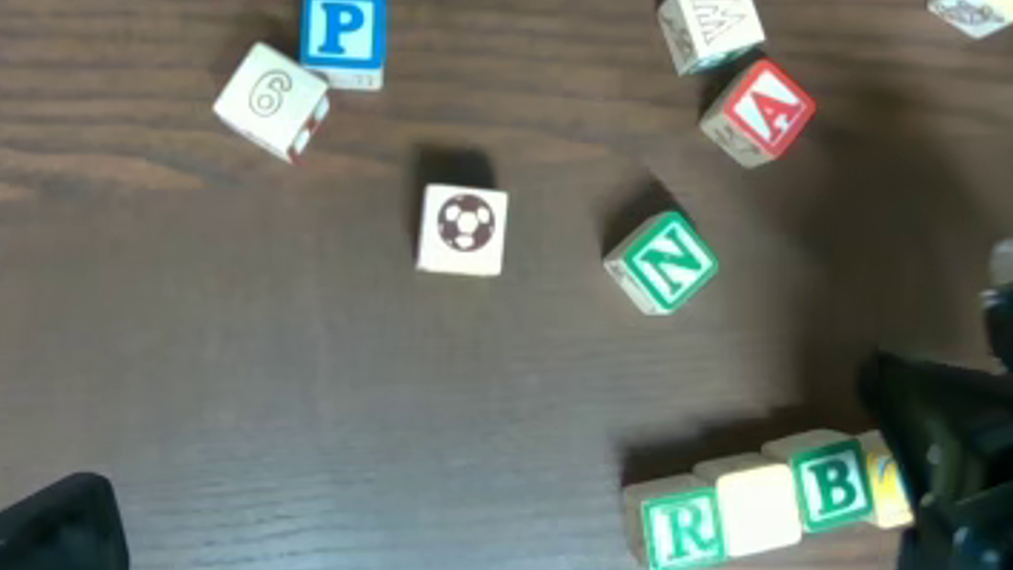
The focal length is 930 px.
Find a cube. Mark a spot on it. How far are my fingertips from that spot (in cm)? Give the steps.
Where the fingertips would meet: at (555, 530), depth ≈ 9.5 cm
Cube: at (276, 98), depth ≈ 33.3 cm
Ahead = object depth - fingertip depth = 33.3 - 9.5 = 23.8 cm
Right of the fingertips ≈ -10.2 cm
Down from the fingertips ≈ -7.0 cm
Total distance = √(ahead² + right² + down²) = √(23.8² + (-10.2)² + (-7.0)²) = 26.8 cm
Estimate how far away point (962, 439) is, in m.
0.283
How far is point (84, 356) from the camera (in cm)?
33.9
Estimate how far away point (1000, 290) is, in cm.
25.7
